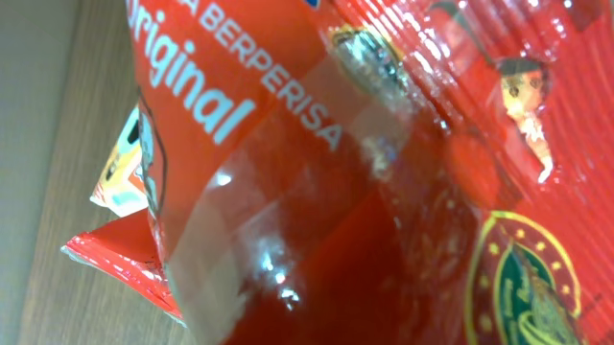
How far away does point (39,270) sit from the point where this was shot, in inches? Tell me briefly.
15 inches, roughly.
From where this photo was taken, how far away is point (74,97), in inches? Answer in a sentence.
That's 15 inches.
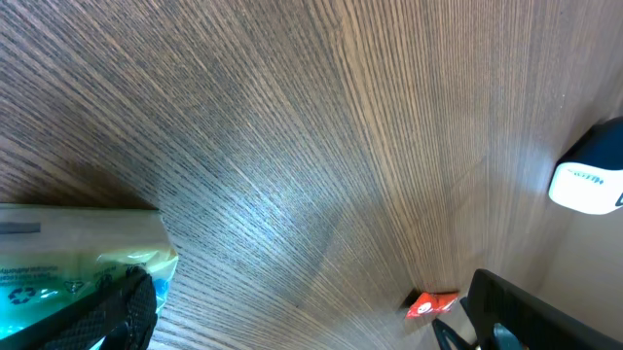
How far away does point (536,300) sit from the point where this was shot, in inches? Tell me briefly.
3 inches, roughly.
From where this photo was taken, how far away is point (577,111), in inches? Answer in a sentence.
That's 13 inches.
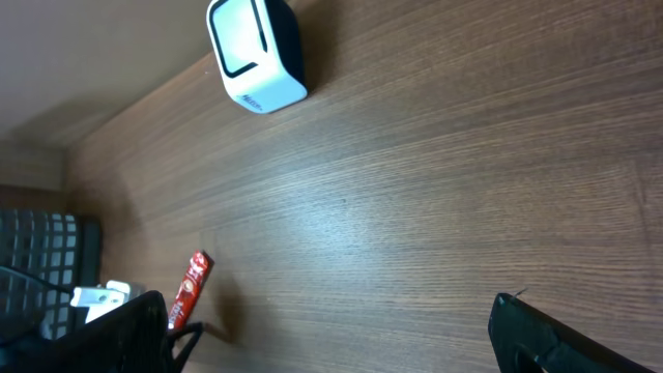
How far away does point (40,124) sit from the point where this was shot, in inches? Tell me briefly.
29 inches, roughly.
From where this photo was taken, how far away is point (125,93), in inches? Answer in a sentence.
That's 25 inches.
